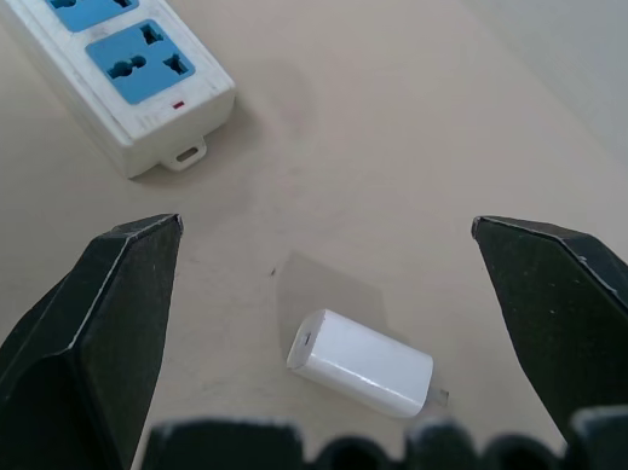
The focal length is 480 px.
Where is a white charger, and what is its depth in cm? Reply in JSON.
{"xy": [343, 355], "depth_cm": 17.6}
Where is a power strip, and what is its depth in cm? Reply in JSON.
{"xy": [136, 77], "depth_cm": 19.3}
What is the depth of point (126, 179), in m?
0.209
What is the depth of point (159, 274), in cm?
8.9
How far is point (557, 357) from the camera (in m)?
0.075
